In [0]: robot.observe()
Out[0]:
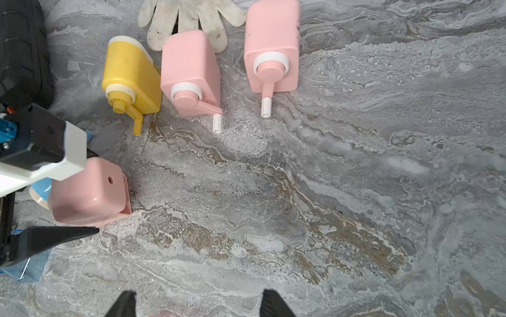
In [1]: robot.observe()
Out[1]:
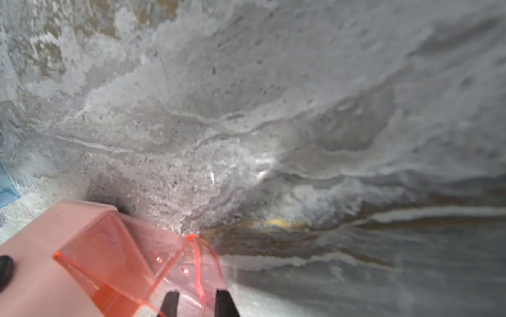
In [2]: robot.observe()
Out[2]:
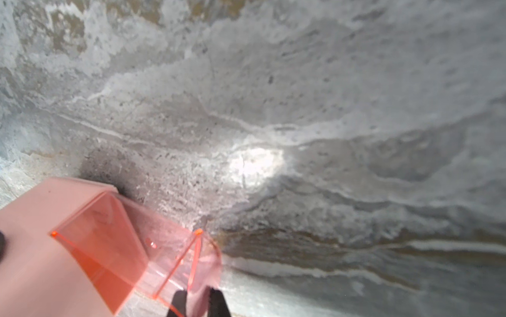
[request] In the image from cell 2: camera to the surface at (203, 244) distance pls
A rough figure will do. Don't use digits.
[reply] Four inches.
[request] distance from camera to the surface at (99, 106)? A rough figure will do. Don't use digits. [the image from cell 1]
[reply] Four inches.
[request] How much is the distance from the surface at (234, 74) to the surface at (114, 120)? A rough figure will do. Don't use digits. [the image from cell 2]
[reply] Two inches.
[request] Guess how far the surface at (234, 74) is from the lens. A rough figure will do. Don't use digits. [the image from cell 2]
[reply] Three inches.
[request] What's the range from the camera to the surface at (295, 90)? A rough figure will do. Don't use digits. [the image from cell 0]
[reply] Thirteen inches.
